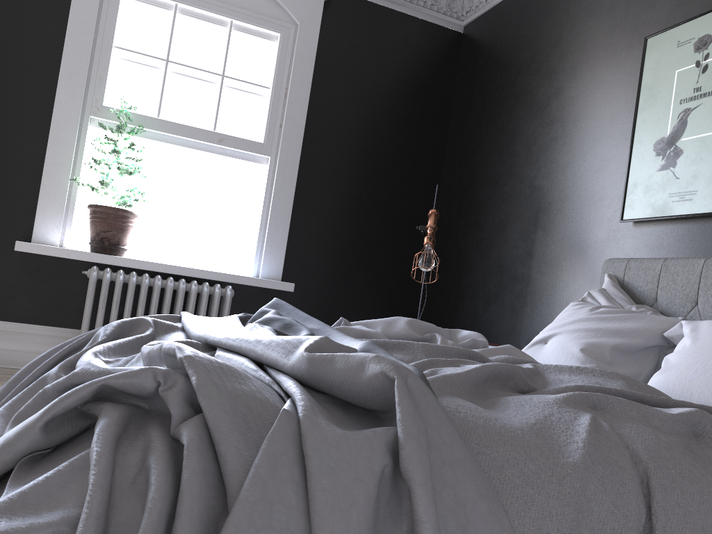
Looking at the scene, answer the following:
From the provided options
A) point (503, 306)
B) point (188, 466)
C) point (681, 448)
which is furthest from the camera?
point (503, 306)

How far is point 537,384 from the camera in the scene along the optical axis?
199 cm

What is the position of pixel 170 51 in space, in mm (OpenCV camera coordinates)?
(-1427, -1745, 4728)

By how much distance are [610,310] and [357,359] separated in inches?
81.2

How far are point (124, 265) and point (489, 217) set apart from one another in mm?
2786

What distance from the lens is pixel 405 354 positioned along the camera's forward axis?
2105 mm

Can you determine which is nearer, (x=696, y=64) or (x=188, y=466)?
(x=188, y=466)

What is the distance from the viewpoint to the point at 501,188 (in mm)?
4767

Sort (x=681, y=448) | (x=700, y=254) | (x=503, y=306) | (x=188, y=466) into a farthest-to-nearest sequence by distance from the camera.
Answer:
(x=503, y=306)
(x=700, y=254)
(x=681, y=448)
(x=188, y=466)

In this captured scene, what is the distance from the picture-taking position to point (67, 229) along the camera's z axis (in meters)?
4.49

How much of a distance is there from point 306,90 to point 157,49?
119 cm

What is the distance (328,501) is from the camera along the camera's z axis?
2.82 feet

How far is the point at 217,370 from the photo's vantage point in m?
1.04

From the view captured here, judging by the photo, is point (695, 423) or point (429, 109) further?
point (429, 109)

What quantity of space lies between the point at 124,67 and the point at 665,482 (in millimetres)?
4570

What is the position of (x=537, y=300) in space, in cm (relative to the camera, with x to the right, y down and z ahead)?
(123, 14, 416)

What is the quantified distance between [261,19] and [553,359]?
3689 mm

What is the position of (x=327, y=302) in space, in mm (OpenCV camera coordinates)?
(-250, 203, 5334)

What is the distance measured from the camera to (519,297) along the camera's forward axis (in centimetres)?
435

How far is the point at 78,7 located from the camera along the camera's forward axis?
4451 mm

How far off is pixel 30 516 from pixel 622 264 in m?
3.12

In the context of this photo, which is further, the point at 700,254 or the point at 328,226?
the point at 328,226

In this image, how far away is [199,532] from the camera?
32.5 inches
